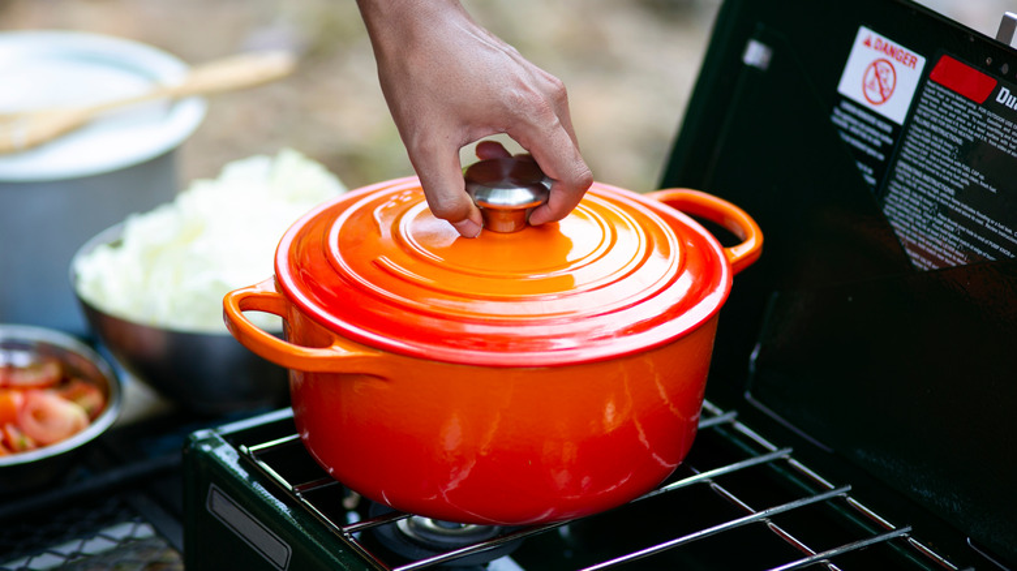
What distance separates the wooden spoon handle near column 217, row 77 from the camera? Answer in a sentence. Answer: The distance from the camera to the wooden spoon handle near column 217, row 77 is 1304 millimeters.
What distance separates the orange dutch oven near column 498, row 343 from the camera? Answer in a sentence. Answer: The distance from the camera to the orange dutch oven near column 498, row 343 is 773 millimeters.
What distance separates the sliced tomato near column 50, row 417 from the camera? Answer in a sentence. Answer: The distance from the camera to the sliced tomato near column 50, row 417 is 1088 millimeters.
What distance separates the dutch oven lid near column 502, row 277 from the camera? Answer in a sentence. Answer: The distance from the camera to the dutch oven lid near column 502, row 277 is 804 millimeters.
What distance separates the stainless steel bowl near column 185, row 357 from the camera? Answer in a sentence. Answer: The distance from the camera to the stainless steel bowl near column 185, row 357 is 1108 millimeters.
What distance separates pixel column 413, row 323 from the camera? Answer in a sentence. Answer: The distance from the camera to pixel column 413, row 323 is 781 millimeters.
